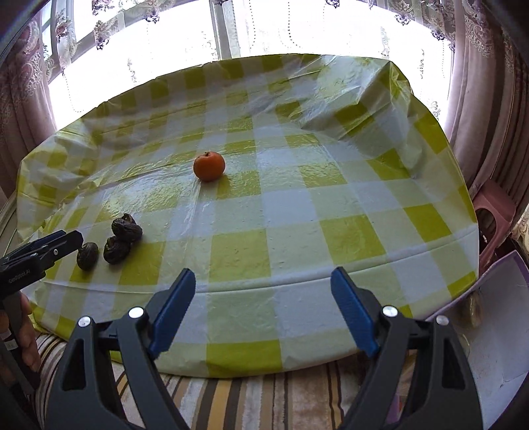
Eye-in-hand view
- Tell me if the orange fruit would slide into a 3.5 cm opening without touching the sides.
(a) Yes (b) No
- (b) No
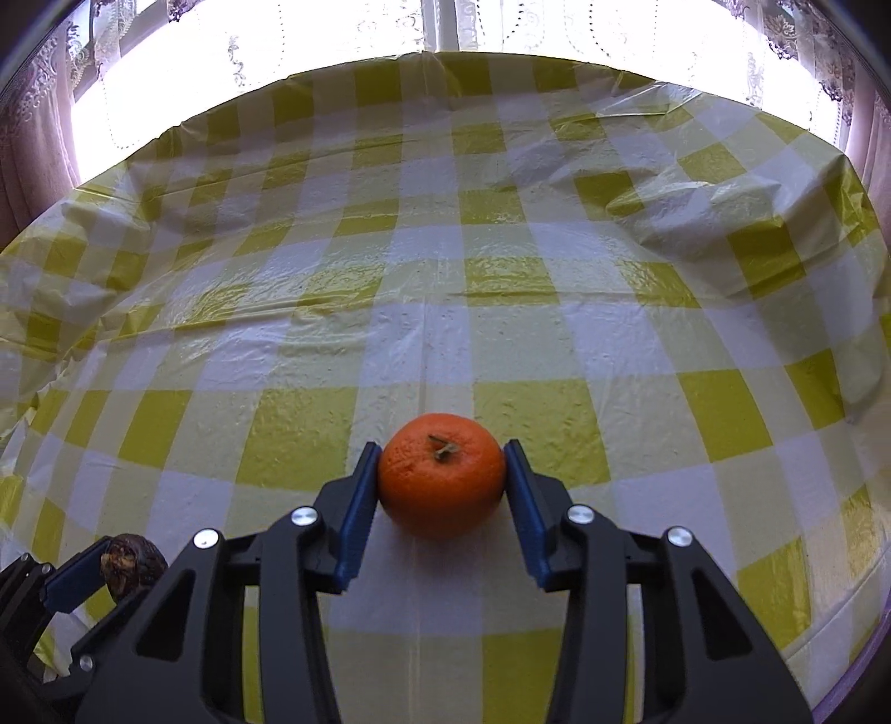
- Tell me if the orange tangerine would slide into a 9 cm opening without touching the sides.
(a) No (b) Yes
- (b) Yes
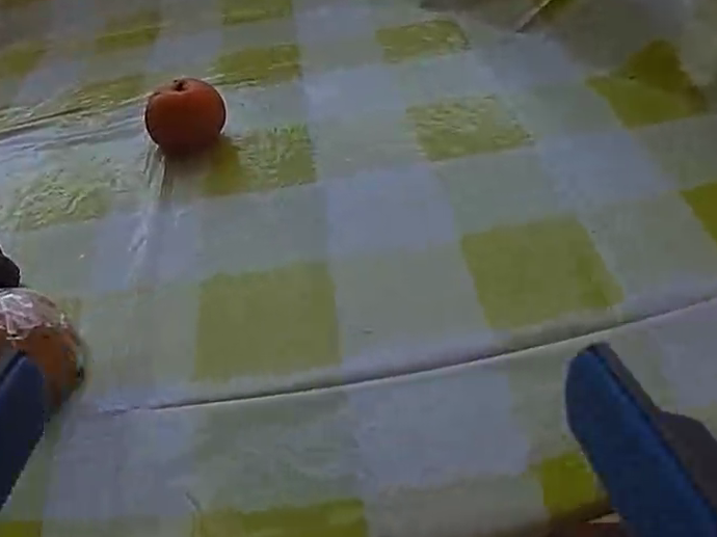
- Tell me if the lone orange would slide into a 3 cm opening without touching the sides.
(a) No (b) Yes
- (a) No
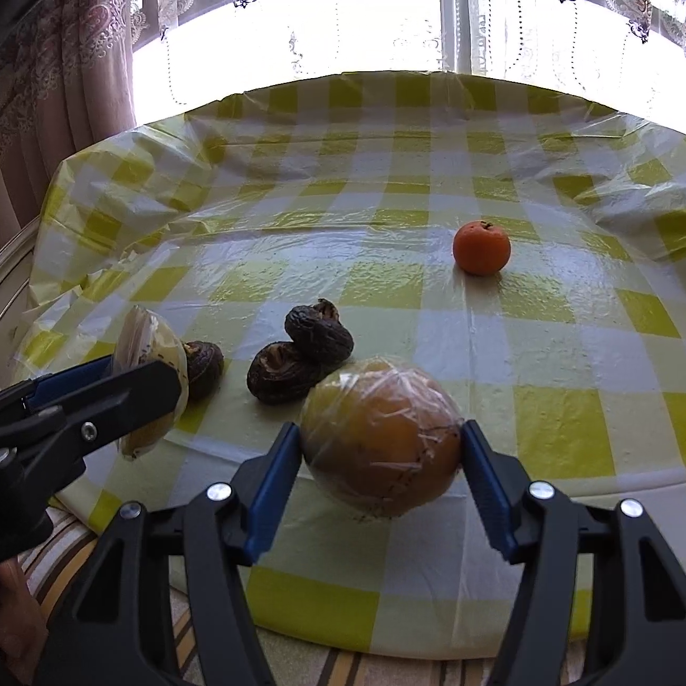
- Tell me if the wrapped round fruit would slide into a 3 cm opening without touching the sides.
(a) No (b) Yes
- (a) No
